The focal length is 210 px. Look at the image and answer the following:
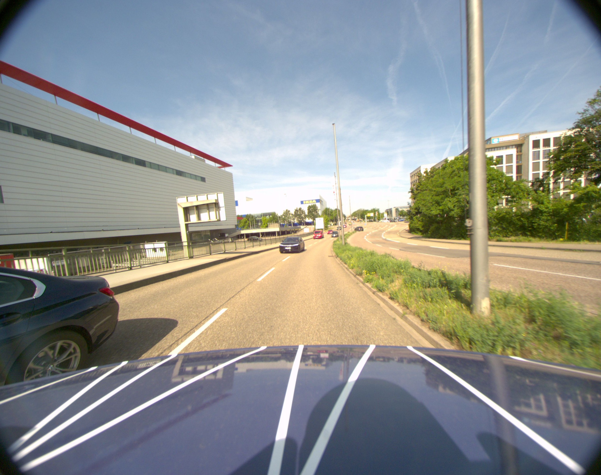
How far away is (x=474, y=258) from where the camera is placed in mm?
3024

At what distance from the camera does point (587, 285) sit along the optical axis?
5.27 metres

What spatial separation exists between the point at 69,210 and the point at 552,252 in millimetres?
59524

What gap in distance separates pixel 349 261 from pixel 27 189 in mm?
48781

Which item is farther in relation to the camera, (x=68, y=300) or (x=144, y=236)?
(x=144, y=236)

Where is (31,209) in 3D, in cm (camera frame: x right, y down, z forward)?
(-4070, -453, 3182)

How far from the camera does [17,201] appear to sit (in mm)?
30488

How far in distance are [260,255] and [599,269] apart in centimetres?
1848

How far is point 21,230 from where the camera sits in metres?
30.7

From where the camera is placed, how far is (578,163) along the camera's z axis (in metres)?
28.0

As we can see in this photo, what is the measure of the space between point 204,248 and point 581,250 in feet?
77.6

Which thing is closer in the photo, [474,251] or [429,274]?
[474,251]

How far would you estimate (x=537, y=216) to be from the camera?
16969 millimetres

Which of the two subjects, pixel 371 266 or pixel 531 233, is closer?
pixel 371 266

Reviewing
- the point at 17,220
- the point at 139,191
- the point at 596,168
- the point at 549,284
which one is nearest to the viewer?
the point at 549,284

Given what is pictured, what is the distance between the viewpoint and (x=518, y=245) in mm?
15982

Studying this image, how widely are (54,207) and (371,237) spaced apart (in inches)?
2214

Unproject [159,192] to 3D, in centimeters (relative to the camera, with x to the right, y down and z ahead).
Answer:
(-3591, -1182, 5318)

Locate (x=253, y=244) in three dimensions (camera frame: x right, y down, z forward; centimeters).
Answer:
(-625, 57, 2706)

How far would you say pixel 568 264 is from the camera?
835 cm

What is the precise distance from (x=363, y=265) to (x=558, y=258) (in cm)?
1026

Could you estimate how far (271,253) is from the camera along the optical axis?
20781mm

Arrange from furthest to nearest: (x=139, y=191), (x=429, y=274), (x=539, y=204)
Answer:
1. (x=139, y=191)
2. (x=539, y=204)
3. (x=429, y=274)
